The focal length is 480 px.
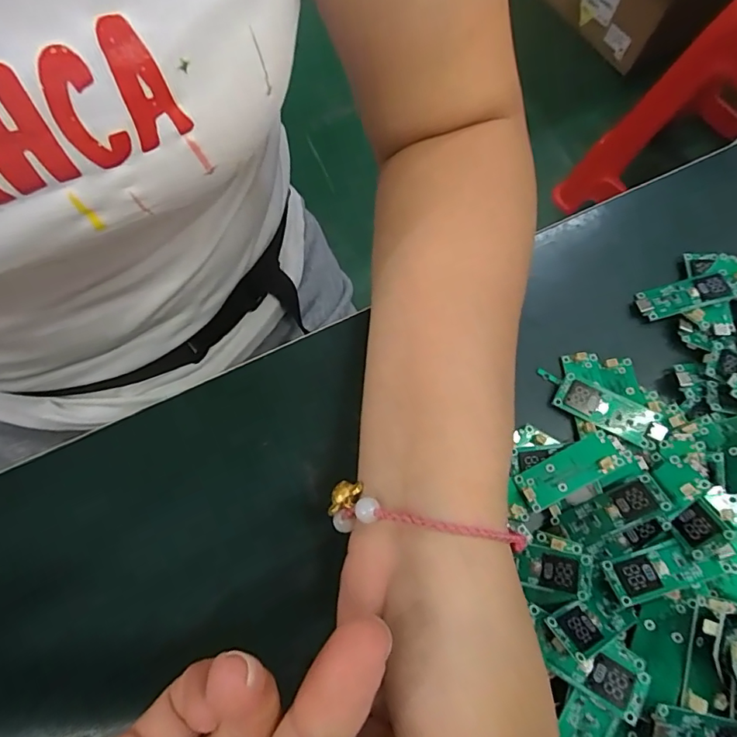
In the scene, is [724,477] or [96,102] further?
[724,477]

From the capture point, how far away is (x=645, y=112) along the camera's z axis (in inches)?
36.53

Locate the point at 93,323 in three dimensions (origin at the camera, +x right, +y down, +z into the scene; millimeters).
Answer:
(-146, -24, 255)

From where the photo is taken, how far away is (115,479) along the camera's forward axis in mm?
231

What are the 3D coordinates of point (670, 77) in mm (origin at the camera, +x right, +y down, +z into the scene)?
(556, -536, 886)

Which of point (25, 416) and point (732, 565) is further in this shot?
point (25, 416)

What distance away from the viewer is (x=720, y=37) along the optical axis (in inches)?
31.61

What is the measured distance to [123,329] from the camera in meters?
0.270

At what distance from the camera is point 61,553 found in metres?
0.221

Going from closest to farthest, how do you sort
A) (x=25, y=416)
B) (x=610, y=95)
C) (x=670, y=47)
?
(x=25, y=416) < (x=670, y=47) < (x=610, y=95)

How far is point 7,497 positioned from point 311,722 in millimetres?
198

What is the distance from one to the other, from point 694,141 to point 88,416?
1543 millimetres

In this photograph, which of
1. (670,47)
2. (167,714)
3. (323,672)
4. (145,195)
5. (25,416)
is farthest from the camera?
(670,47)

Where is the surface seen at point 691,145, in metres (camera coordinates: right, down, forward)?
(0.854, -0.590, 1.273)

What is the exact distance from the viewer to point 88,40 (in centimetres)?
12.1

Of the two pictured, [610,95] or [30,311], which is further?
[610,95]

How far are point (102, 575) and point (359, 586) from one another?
14.4 centimetres

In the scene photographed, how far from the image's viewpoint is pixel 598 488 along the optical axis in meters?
0.222

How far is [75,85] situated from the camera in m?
0.125

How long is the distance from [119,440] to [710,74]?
1.062m

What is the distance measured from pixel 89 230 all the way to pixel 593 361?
235 mm

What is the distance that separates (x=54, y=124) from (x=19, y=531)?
7.34 inches

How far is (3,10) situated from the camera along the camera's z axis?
4.46 inches
